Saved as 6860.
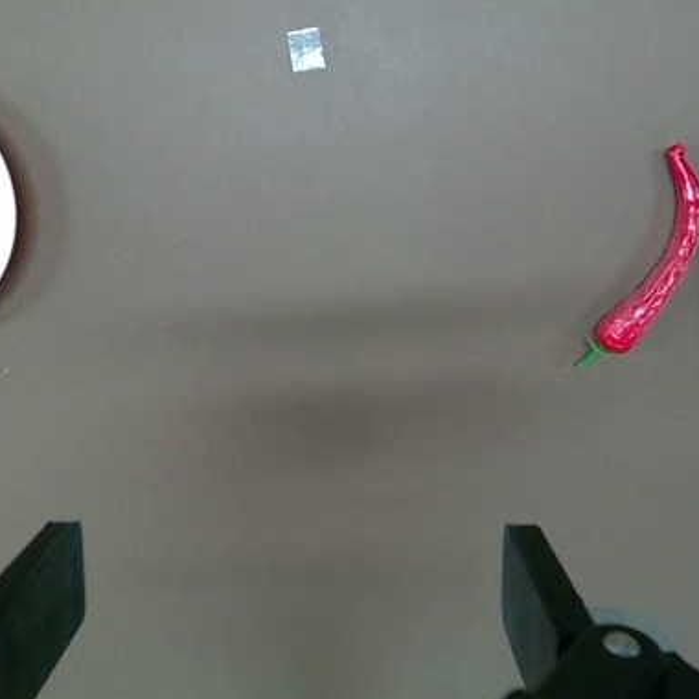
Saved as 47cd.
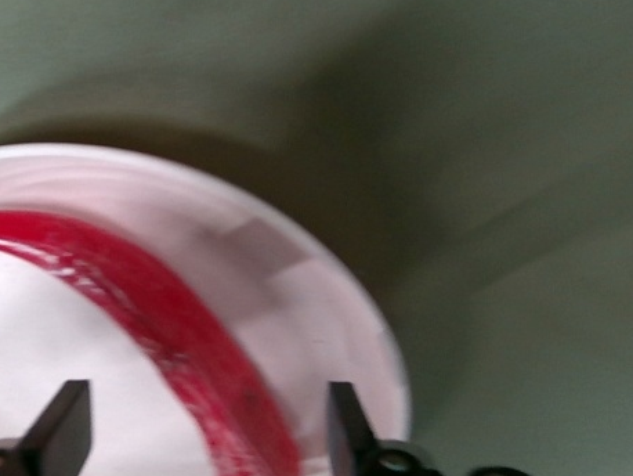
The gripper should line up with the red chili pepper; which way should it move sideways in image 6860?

Right.

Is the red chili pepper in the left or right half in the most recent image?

Left.

